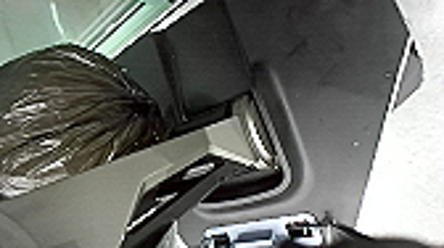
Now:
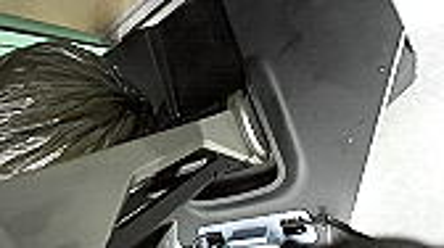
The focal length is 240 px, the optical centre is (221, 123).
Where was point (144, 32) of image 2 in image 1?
[151, 38]
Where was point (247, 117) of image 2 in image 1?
[252, 122]
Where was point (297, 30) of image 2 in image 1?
[302, 35]
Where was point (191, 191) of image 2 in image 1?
[197, 196]
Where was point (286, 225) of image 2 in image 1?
[292, 228]
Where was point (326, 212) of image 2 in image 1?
[331, 215]
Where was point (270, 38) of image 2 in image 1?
[276, 43]
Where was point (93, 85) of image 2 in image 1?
[103, 90]
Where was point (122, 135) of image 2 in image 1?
[130, 138]
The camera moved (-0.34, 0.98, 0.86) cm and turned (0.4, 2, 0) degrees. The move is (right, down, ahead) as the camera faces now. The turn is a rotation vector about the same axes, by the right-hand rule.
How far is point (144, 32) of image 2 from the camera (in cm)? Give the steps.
In image 1: (151, 38)
Lens distortion: small
Corrected for the turn = (151, 38) rotated by (-0.4, -2, 0) degrees = (142, 39)
Shift in y = 39 - 32 = 7 px, too small to triangulate
Depth by eye: about 54.1 cm
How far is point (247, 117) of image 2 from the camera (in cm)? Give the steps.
In image 1: (252, 122)
Lens distortion: small
Corrected for the turn = (252, 122) rotated by (-0.4, -2, 0) degrees = (244, 124)
Shift in y = 124 - 117 = 7 px, too small to triangulate
Depth by eye: about 34.6 cm
